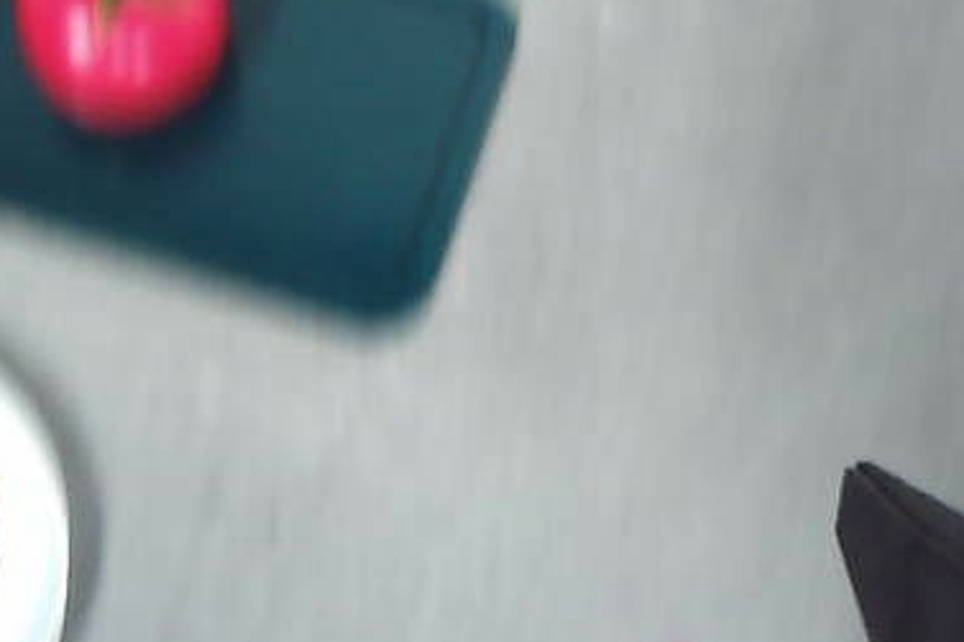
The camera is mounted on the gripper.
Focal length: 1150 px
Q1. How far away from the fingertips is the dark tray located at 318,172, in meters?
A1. 0.343

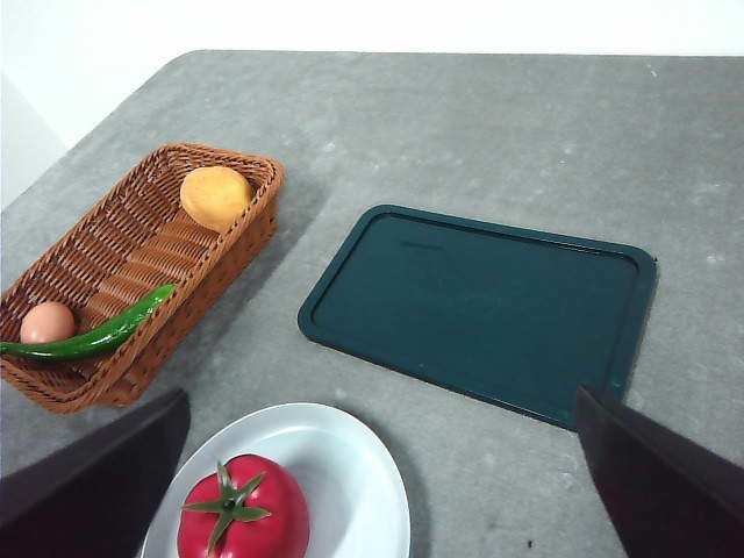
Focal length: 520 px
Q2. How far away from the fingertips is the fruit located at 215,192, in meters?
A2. 0.429

